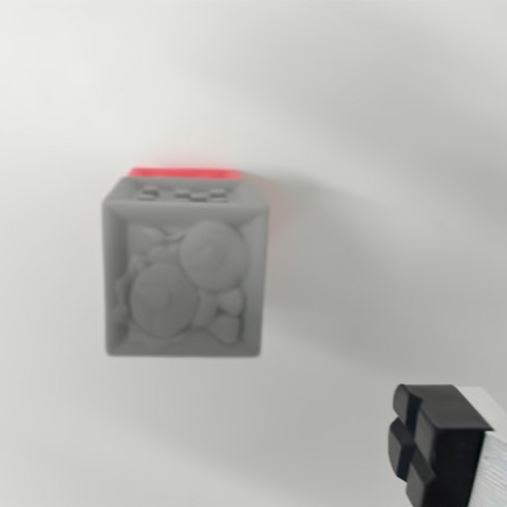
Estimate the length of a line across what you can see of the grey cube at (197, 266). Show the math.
Actual size ≈ 5.3 cm
Edge pixels: (105, 265), (264, 267)
Size in pixels = √((264 − 105)² + (267 − 265)²) = 159 px
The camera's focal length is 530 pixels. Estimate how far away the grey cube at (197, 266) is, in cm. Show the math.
Depth = focal length × actual size ÷ size in pixels = 530 × 5.3 ÷ 159 = 17.7 cm
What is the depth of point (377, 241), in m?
0.28
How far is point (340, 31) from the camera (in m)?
0.26
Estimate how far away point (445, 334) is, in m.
0.30
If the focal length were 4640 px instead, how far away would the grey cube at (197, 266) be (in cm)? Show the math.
Depth = focal length × actual size ÷ size in pixels = 4640 × 5.3 ÷ 159 = 154.7 cm
